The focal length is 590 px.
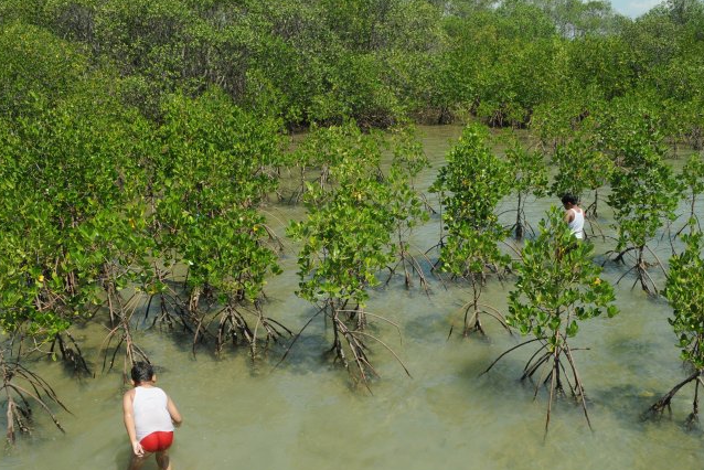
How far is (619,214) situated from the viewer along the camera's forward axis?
14018 millimetres

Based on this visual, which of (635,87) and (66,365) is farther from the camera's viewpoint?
(635,87)

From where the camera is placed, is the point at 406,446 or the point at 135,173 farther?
the point at 135,173

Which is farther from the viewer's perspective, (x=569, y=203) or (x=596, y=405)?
(x=569, y=203)

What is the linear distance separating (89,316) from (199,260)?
10.7 feet

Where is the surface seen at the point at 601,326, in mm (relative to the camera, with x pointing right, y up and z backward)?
(5016, -1832, -11949)

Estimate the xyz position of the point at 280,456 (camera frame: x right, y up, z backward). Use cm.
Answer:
(-101, -315, -831)

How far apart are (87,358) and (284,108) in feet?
77.3

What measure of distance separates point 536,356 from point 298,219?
10.7m

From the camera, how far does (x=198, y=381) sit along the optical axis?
10.2m

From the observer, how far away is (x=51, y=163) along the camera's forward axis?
14152 mm

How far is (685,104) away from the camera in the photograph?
2843 cm

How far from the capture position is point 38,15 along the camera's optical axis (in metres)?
30.6

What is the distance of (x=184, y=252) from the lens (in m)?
10.6

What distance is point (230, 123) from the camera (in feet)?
62.1

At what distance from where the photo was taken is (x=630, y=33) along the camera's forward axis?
4334 centimetres

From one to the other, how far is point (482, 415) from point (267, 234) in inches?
349

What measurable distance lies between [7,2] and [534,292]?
106 ft

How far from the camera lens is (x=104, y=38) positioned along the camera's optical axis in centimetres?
2948

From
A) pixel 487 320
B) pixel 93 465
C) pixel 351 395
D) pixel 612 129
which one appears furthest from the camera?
pixel 612 129

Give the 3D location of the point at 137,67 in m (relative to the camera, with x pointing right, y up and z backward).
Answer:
(-10.95, 8.52, -29.78)

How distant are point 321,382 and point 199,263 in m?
3.00

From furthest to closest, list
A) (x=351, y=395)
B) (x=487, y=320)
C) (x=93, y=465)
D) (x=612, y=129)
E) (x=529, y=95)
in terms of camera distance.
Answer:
(x=529, y=95)
(x=612, y=129)
(x=487, y=320)
(x=351, y=395)
(x=93, y=465)
